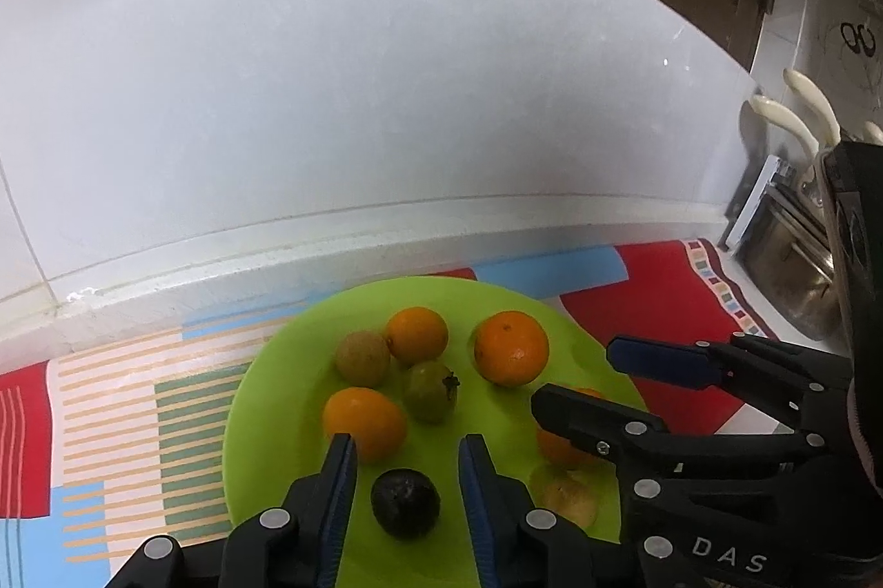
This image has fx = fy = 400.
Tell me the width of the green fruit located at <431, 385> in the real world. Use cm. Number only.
2.5
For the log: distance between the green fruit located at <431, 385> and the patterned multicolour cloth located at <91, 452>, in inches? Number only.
7.3
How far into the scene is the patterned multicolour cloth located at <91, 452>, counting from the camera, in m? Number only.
0.156
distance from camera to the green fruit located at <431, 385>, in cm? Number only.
18.1
